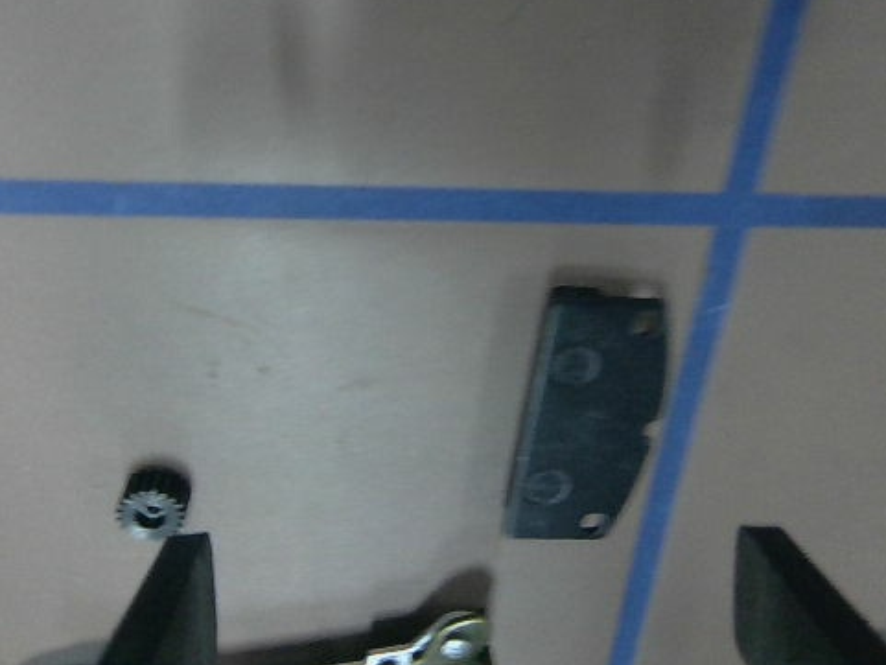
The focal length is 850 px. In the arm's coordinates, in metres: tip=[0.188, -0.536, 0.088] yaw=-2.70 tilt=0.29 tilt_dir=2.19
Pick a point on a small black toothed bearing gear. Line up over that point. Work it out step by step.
Small black toothed bearing gear: at (153, 501)
Going straight down, the gripper lands at: (428, 312)
Gap right in the image ≈ -0.086 m
Gap up in the image ≈ -0.058 m
Image right, in the arm's axes = (cos(yaw), sin(yaw)) = (cos(-2.70), sin(-2.70)) = (-0.904, -0.427)
Image up, in the arm's axes = (-sin(yaw), cos(yaw)) = (0.427, -0.904)
Move = gap right * image right + gap up * image up = -0.086 * (-0.904, -0.427) + (-0.058) * (0.427, -0.904) = (0.053, 0.089) m
Target = tip + move = (0.188, -0.536) + (0.053, 0.089) = (0.241, -0.447) m
Length of the move = sqrt(0.053^2 + 0.089^2) = 0.104 m
Lined up before the move (within 0.02 m)? 0.104 >= 0.02, so no
